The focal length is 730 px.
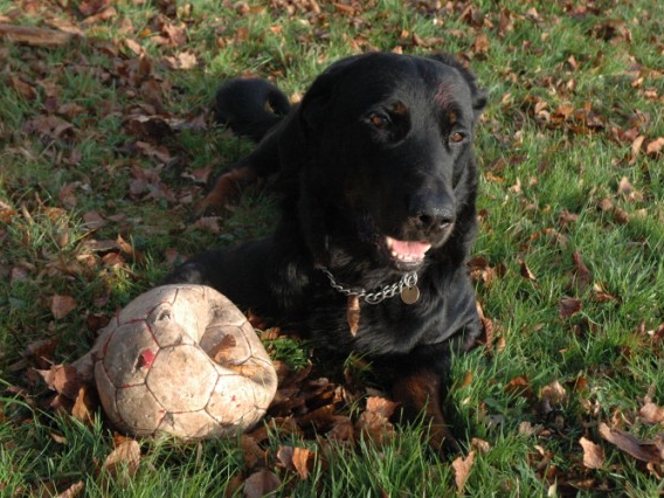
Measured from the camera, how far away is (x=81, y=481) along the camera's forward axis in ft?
7.52

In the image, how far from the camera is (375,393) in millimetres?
2967

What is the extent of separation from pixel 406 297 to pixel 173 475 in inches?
46.6

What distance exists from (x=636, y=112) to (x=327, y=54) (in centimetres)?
239

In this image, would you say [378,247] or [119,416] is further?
[378,247]

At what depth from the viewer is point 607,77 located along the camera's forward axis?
6218mm

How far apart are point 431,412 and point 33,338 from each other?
169 cm

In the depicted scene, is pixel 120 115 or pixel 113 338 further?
pixel 120 115

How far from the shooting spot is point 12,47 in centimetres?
532

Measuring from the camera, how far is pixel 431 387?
2.88m

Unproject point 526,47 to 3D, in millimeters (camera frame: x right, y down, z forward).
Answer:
(1695, -1757, 6417)

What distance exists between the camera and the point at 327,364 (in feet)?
10.5

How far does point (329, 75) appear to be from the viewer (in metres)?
3.17

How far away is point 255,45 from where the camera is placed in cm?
591

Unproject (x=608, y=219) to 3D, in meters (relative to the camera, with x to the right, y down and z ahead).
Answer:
(1.61, -0.17, 4.31)

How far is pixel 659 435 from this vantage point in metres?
2.66

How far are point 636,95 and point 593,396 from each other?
3.74 meters

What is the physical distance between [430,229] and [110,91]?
3250mm

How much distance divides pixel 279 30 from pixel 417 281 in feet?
12.0

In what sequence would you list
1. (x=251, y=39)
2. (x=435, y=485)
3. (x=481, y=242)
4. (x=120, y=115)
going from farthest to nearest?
(x=251, y=39), (x=120, y=115), (x=481, y=242), (x=435, y=485)

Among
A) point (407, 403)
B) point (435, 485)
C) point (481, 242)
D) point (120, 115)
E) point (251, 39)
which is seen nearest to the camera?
point (435, 485)

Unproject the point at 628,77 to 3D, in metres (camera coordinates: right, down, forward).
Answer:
(2.48, -1.43, 6.18)

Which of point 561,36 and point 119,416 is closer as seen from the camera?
point 119,416
